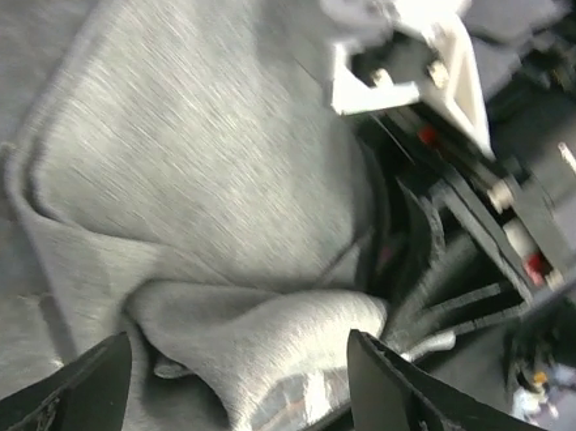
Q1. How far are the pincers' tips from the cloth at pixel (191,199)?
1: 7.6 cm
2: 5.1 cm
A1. 1

